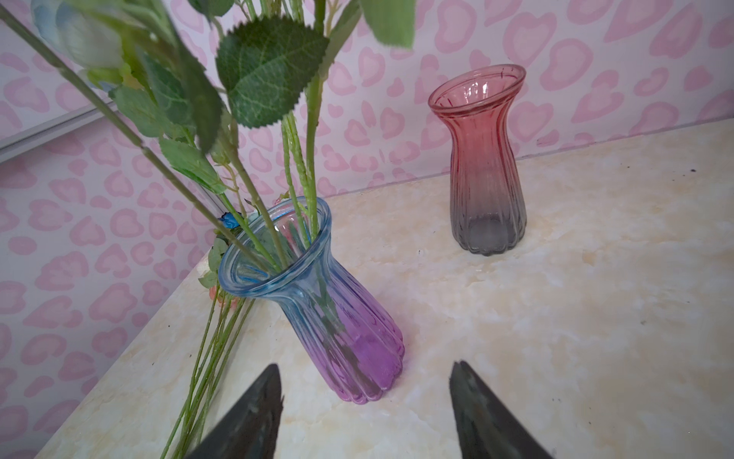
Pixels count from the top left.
[request] If the purple vase located at column 348, row 332 and the red vase located at column 490, row 160 are sorted by x with reverse=True, which ends up last, the purple vase located at column 348, row 332 or the red vase located at column 490, row 160?
[reply] the purple vase
[request] Taking x as the pixel column, increasing rightward, which object would argmin over x return: the red vase located at column 490, row 160 or the purple vase located at column 348, row 332?
[reply] the purple vase
[request] A horizontal line sweeps down the photo from the top edge. Which of the purple vase located at column 348, row 332 or the red vase located at column 490, row 160 does it touch first?
[reply] the red vase
